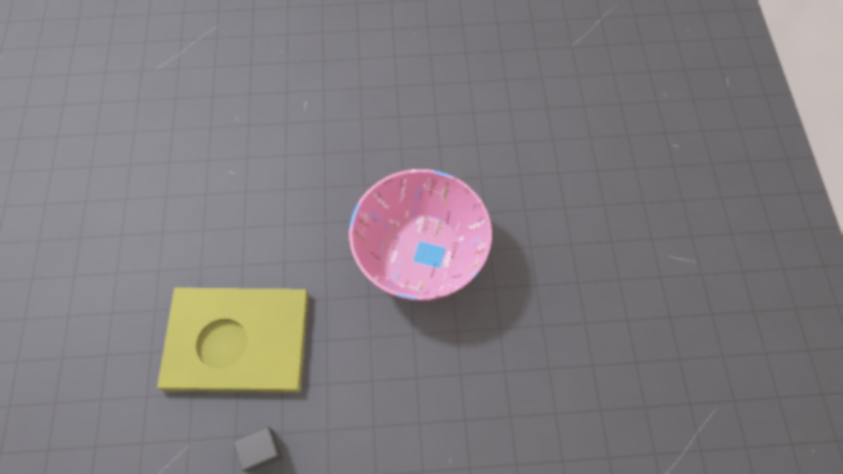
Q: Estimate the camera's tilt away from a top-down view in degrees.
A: Approximately 24 deg.
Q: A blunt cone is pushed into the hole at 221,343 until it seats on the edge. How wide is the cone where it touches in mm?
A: Approximately 36 mm.
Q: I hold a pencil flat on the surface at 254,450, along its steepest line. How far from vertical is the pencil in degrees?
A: Approximately 90 deg.
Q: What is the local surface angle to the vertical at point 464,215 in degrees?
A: Approximately 27 deg.
